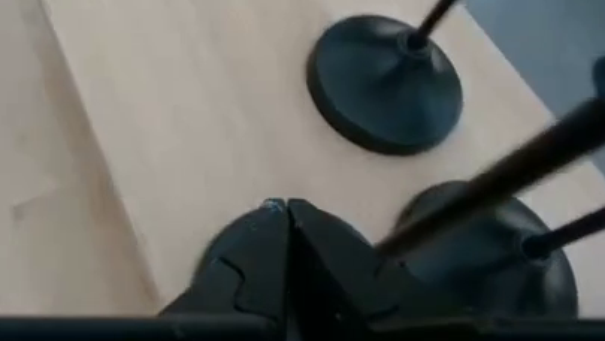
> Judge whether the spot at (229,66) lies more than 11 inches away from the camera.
no
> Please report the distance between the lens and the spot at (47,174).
roughly 29.6 centimeters
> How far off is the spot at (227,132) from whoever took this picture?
roughly 18.4 centimeters
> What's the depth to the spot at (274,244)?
roughly 8.0 centimeters
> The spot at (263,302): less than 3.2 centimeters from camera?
no
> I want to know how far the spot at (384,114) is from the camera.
roughly 19.5 centimeters
